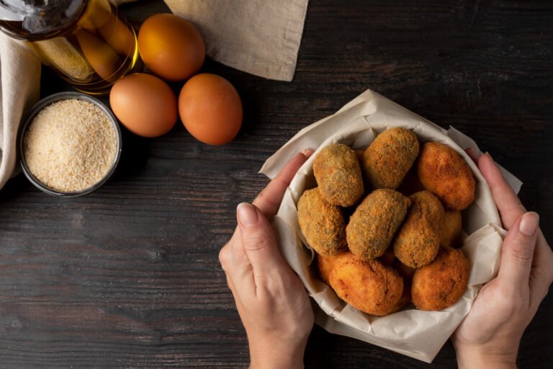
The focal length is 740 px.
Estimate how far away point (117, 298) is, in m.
0.583
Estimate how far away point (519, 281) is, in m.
0.475
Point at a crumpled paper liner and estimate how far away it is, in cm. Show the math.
Position in the image: (301, 256)
Edge pixels: (338, 112), (435, 356)
Size in the image = sqrt((435 - 338)^2 + (356 - 112)^2) = 263 px
Physical size ≈ 17.7 cm
Depth = focal length * physical size / size in the image = 740 * 17.7 / 263 = 49.8 cm
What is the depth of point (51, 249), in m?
0.585
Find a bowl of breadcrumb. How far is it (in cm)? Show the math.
Position in the image: (69, 144)
Edge pixels: (45, 192), (93, 97)
Size in the image = sqrt((93 - 45)^2 + (192 - 97)^2) = 106 px
Physical size ≈ 8.0 cm
Depth = focal length * physical size / size in the image = 740 * 8.0 / 106 = 55.8 cm
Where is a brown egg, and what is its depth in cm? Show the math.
Position in the image: (210, 109)
Edge pixels: (194, 76), (226, 143)
Size in the image = sqrt((226 - 194)^2 + (143 - 76)^2) = 74 px
Physical size ≈ 5.5 cm
Depth = focal length * physical size / size in the image = 740 * 5.5 / 74 = 55.0 cm
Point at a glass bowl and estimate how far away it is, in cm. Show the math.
Position in the image: (32, 117)
Edge pixels: (57, 195), (78, 92)
Size in the image = sqrt((78 - 57)^2 + (195 - 92)^2) = 105 px
Physical size ≈ 8.0 cm
Depth = focal length * physical size / size in the image = 740 * 8.0 / 105 = 56.4 cm
